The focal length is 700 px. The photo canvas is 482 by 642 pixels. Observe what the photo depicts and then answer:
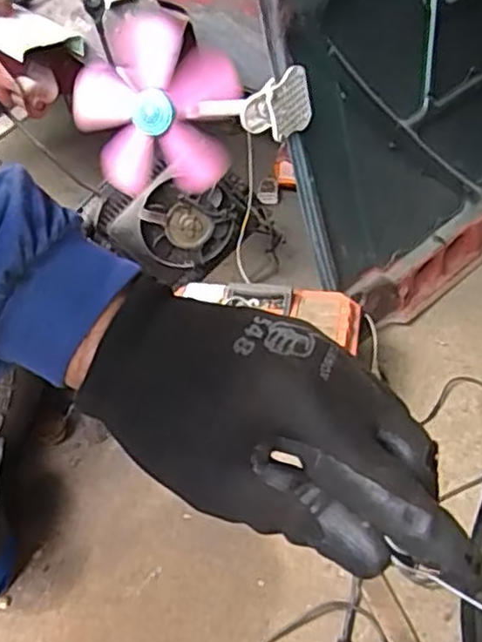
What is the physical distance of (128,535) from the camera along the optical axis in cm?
128.7

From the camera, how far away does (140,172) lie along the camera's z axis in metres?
1.425

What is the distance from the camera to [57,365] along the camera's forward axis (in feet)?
0.960

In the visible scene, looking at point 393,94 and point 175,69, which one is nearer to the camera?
point 175,69

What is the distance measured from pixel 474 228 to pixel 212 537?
3.299 feet

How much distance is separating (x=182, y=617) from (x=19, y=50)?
1.135 metres

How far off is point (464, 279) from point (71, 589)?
1.149 m

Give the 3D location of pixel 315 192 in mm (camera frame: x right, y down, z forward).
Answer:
(147, -253, 1366)

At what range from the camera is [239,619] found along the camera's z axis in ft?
3.800

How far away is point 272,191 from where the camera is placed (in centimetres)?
209.7

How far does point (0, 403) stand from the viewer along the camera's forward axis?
1249mm

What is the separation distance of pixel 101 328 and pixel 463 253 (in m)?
1.577

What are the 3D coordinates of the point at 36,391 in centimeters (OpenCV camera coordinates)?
(-42.3, 14.4, 143.4)

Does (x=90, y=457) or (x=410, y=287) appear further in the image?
(x=410, y=287)

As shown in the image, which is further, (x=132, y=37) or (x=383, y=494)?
(x=132, y=37)

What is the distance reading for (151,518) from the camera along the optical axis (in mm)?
1312

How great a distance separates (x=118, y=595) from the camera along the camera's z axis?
1.205 meters

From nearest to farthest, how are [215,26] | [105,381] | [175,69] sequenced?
1. [105,381]
2. [175,69]
3. [215,26]

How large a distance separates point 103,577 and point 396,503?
3.566 ft

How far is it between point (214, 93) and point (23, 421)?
74.5cm

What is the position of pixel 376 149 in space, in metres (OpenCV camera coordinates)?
(0.294, -0.373, 1.503)

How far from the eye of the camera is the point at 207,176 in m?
1.286

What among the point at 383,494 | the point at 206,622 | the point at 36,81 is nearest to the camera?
the point at 383,494
